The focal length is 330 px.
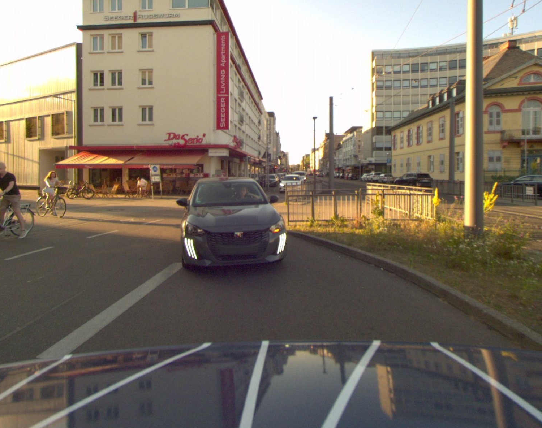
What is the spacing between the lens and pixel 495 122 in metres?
30.2

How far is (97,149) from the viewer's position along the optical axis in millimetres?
23314

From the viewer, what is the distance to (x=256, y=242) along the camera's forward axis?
17.1 feet

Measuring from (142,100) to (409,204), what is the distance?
72.6ft

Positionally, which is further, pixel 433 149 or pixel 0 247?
pixel 433 149

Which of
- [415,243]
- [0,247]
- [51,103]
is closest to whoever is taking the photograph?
[415,243]

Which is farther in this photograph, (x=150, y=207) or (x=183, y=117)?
(x=183, y=117)

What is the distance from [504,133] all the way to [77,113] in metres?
36.5

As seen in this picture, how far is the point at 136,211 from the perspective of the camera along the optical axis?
1416 cm

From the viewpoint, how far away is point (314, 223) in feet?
29.5

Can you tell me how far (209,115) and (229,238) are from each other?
21.1 meters

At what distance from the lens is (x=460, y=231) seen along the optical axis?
6.30m

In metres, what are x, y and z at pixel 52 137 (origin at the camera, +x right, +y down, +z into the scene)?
(-18.21, -6.36, 26.34)

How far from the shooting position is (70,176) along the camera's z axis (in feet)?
85.2

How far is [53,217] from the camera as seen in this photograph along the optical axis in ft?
37.5

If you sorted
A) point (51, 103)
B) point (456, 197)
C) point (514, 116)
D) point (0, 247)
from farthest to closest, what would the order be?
1. point (514, 116)
2. point (51, 103)
3. point (456, 197)
4. point (0, 247)

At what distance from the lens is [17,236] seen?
7.92 m

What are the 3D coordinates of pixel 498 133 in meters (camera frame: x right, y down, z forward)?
(20.89, -7.48, 30.13)

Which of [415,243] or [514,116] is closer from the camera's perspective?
[415,243]

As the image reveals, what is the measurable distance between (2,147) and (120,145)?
48.6 feet

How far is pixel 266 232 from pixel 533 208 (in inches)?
577

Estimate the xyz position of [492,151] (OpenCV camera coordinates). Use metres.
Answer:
(20.48, -5.90, 30.53)

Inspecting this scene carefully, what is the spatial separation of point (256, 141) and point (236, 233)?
165 feet
